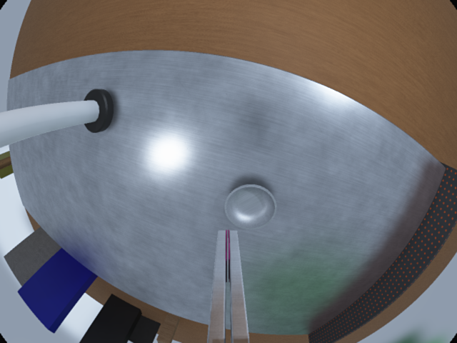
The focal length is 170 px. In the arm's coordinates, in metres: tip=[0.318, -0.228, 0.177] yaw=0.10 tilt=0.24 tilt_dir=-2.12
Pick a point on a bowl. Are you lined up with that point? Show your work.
Bowl: at (250, 206)
Going straight down, the gripper lands at: (242, 171)
Error right in the picture ≈ 0.017 m
Error up in the picture ≈ -0.061 m
Picture right, in the arm's axes = (cos(yaw), sin(yaw)) = (cos(0.10), sin(0.10)) = (0.995, 0.100)
Picture up, in the arm's axes = (-sin(yaw), cos(yaw)) = (-0.100, 0.995)
Move = error right · picture right + error up · picture up = 0.017 · (0.995, 0.100) + (-0.061) · (-0.100, 0.995) = (0.023, -0.059) m
New position = tip + move = (0.318, -0.228) + (0.023, -0.059) = (0.341, -0.287) m
Distance to move = √(0.023² + (-0.059)²) = 0.063 m
Lined up (within 0.02 m)? 0.063 ≥ 0.02, so no
